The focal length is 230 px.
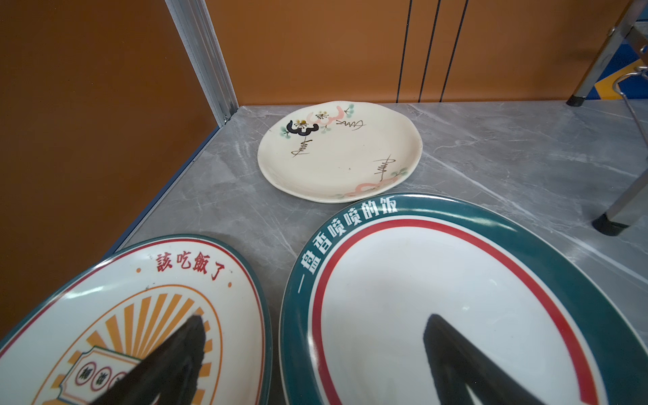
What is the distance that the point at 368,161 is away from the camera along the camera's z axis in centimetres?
27.4

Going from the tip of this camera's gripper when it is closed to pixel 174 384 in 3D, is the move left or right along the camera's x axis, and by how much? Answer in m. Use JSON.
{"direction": "left", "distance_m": 0.047}

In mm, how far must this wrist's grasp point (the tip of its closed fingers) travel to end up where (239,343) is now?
91

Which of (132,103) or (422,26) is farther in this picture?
(422,26)

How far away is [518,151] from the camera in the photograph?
266 mm

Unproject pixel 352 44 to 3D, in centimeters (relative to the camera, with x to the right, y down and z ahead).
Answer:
(6.0, -23.7, 37.2)

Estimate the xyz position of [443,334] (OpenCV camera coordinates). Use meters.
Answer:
(0.049, 0.049, 0.087)

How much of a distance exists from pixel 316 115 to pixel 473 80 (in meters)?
0.267

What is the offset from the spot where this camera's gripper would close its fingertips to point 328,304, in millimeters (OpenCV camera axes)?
(10, 22, 74)

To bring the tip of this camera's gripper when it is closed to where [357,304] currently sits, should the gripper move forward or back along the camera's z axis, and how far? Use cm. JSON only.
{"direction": "forward", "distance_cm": 7.9}

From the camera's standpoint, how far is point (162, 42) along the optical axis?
0.338m

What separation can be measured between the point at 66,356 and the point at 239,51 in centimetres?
43.9

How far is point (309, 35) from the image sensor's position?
1.236 ft

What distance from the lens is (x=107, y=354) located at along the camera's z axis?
162 millimetres

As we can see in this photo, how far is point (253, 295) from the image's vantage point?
0.166 meters

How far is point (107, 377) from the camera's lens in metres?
0.153

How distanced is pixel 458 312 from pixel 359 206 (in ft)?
0.341

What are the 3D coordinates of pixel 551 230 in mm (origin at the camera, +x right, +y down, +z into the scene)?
(205, 26, 196)

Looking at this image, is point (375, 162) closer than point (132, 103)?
Yes

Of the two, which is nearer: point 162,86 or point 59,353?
point 59,353

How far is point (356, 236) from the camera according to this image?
200mm

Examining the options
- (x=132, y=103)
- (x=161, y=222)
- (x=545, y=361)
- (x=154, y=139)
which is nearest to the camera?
(x=545, y=361)

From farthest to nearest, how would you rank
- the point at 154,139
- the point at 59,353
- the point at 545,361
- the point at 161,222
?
the point at 154,139 > the point at 161,222 > the point at 59,353 > the point at 545,361

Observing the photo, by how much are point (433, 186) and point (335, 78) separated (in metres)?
0.271

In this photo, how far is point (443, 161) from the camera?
268 millimetres

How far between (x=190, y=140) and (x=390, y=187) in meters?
0.346

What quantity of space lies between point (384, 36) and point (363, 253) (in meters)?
0.333
